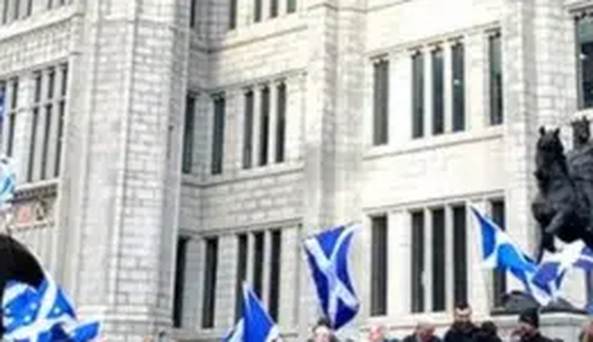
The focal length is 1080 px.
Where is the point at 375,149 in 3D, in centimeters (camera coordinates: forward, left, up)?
(2597, -190, 52)

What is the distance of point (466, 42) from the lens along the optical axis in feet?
80.3

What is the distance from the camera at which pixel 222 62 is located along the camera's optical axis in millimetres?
30068

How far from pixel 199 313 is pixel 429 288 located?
7.18 m

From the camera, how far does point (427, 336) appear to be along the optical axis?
460 inches

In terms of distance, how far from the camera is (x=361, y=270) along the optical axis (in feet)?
83.7

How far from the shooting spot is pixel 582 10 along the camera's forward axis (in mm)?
22792

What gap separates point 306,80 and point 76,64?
6233 mm

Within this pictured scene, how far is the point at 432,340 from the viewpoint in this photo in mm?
11686

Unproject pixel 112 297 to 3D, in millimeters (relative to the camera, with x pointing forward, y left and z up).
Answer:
(26338, 4282, -2968)

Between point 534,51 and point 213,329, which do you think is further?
point 213,329

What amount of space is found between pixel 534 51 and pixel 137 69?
34.6ft

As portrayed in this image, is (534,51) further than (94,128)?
No

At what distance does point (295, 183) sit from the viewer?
2725 cm

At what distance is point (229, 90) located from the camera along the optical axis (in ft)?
97.4

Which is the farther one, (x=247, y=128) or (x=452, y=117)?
(x=247, y=128)

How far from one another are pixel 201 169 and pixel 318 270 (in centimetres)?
1715

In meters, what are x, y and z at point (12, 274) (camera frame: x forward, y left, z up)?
(33.36, 8.33, -3.04)

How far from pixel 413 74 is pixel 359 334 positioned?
626cm

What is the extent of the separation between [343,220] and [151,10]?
25.2ft

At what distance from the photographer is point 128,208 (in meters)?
27.2
